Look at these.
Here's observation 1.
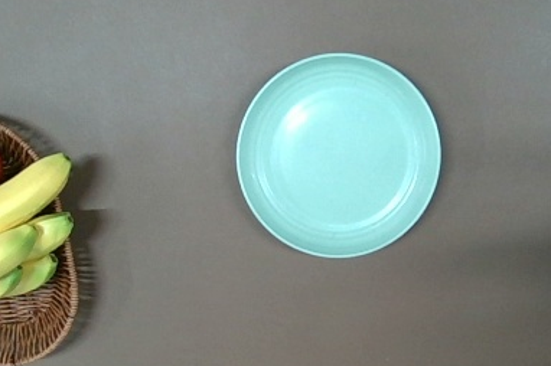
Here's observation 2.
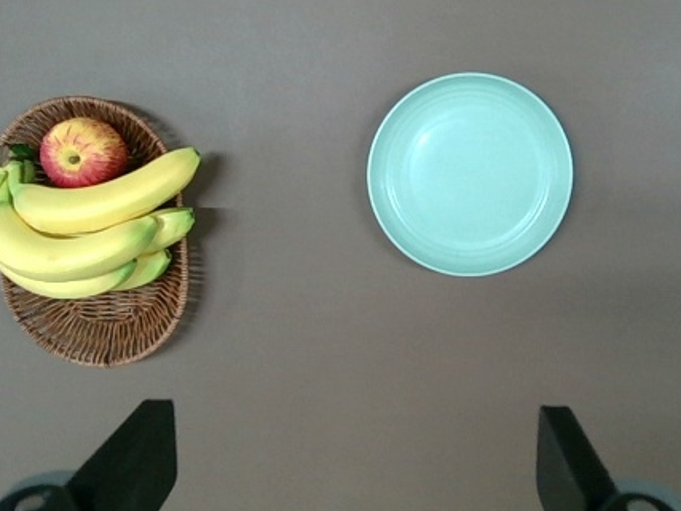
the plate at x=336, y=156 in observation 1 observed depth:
56.6 cm
